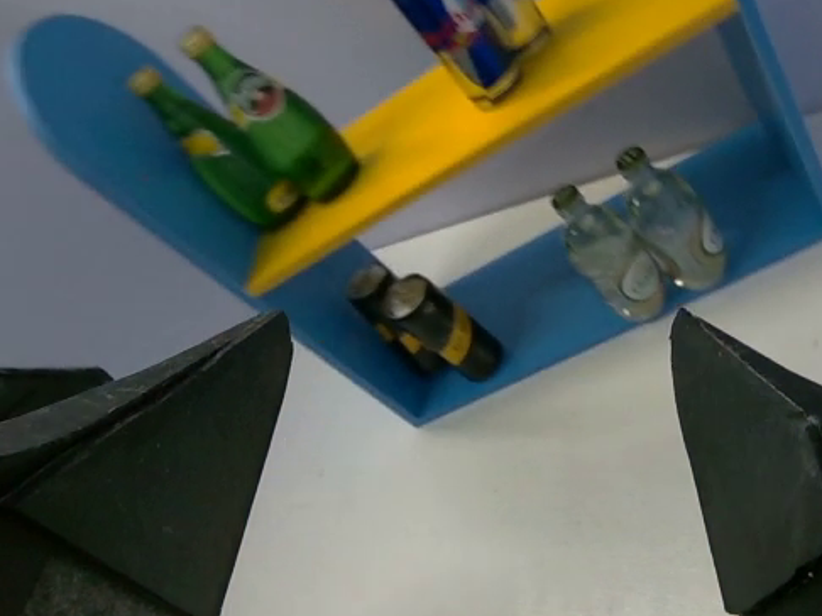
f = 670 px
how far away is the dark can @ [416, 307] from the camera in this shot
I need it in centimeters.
Roughly 66.1 cm
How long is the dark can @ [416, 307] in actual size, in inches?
Roughly 6.0 in
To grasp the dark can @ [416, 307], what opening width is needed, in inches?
Roughly 2.0 in
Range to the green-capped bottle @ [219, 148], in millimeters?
Roughly 605 mm
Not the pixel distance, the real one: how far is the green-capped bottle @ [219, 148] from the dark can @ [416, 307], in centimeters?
Roughly 23.6 cm
